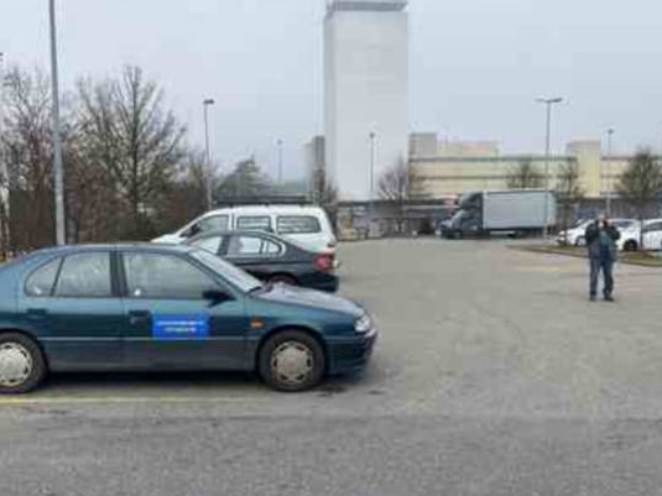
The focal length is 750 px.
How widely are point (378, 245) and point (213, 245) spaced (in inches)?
1436

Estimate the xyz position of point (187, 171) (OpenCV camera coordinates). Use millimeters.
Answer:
(-8348, -4460, 43201)

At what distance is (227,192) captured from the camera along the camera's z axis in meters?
56.4

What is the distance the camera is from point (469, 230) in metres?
59.0

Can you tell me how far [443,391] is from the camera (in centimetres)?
726

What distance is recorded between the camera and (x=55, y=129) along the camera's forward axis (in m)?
16.5

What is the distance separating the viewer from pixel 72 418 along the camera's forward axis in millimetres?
6267

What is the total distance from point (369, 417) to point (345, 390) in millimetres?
956

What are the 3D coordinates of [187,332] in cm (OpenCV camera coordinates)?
(-137, 80, 709)

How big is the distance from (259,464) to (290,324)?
215 cm

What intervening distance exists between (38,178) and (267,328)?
17954 millimetres

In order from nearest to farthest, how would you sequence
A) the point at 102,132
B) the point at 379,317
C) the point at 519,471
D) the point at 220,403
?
the point at 519,471
the point at 220,403
the point at 379,317
the point at 102,132

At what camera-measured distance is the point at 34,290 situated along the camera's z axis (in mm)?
7208

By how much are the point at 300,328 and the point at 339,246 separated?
4269cm

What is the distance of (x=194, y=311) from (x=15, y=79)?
2448cm

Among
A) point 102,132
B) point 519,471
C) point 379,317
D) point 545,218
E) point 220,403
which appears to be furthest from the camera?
point 545,218

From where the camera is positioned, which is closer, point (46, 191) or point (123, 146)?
point (46, 191)

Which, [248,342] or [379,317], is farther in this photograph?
[379,317]

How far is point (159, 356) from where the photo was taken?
23.4 feet

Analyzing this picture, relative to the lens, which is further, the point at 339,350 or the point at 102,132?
the point at 102,132

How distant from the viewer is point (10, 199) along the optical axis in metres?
22.3

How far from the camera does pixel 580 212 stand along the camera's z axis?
7904cm

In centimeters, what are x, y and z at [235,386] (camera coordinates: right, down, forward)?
(-94, 136, 736)
